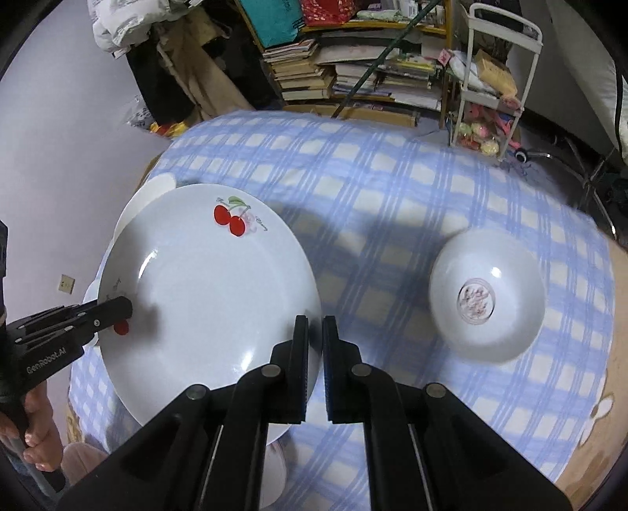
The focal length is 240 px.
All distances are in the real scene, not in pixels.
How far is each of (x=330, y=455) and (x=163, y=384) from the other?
0.168 metres

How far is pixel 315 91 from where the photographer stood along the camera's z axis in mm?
792

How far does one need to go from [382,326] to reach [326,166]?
0.196 metres

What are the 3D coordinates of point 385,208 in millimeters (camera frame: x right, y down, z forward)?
(78, -56, 250)

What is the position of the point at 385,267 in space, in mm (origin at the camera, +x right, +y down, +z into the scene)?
(69, 7, 226)

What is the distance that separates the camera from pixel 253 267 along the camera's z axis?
0.508 ft

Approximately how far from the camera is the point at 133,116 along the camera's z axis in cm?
71.5

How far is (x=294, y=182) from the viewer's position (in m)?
0.283

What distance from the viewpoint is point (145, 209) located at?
15.3cm

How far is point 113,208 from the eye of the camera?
0.890 metres

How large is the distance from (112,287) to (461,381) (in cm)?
32.0

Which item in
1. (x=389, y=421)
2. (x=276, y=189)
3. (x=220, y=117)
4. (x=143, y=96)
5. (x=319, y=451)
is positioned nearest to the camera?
(x=389, y=421)

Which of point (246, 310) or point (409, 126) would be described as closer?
point (246, 310)

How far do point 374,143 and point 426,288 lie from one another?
0.198 metres

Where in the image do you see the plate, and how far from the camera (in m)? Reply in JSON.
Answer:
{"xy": [208, 291], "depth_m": 0.160}

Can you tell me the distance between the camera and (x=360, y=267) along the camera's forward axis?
23.5 centimetres

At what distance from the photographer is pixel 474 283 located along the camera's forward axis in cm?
19.3

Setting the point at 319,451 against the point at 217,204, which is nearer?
the point at 217,204
